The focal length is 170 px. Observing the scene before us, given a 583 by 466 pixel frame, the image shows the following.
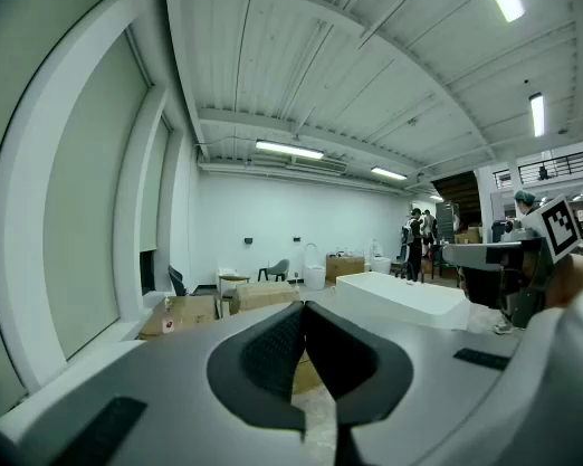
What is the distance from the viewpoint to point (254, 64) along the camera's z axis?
1.329 m

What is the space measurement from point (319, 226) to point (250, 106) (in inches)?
123.80

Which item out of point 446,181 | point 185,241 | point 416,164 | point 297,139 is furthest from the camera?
point 446,181

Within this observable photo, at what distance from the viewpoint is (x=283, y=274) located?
8.194 feet

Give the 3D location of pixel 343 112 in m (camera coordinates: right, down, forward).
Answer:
(0.769, -1.812, 2.106)

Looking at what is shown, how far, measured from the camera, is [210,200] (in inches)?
140.90

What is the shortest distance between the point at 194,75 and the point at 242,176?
2.474m

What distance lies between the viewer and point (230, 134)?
107.60 inches

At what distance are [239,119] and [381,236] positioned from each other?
4.991 metres

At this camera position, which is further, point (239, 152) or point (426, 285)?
point (239, 152)

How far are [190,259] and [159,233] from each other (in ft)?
3.792

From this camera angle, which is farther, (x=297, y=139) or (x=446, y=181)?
(x=446, y=181)

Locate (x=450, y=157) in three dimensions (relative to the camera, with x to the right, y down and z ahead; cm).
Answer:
(390.2, -179.9, 290.6)

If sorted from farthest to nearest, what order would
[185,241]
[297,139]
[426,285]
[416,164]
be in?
[416,164]
[185,241]
[297,139]
[426,285]

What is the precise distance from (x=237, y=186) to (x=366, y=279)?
328.6 centimetres

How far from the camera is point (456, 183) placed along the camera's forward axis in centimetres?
366.7

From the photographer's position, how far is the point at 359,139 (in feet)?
9.221

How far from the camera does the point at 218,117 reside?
6.752 ft

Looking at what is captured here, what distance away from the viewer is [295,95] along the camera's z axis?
1.818 metres

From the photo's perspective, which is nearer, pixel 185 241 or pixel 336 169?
pixel 185 241

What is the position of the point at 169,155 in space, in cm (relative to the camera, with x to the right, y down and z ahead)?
(-172.9, -103.8, 195.3)

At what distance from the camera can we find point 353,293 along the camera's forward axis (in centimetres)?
199.5

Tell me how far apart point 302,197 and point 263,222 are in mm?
1193
